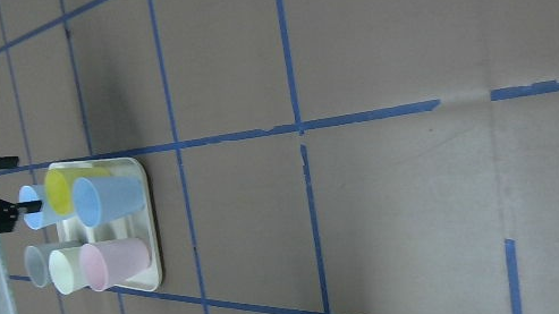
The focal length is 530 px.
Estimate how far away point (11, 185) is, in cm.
111.7
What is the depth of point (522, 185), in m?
0.487
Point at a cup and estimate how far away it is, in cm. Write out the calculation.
Location: (112, 261)
Endpoints: (112, 240), (118, 284)
Size in the image = sqrt((118 - 112)^2 + (284 - 240)^2) = 44 px
True size: about 6.8 cm
Distance from the camera = focal length * true size / size in the image = 530 * 6.8 / 44 = 81.9 cm
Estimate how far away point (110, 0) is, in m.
0.800
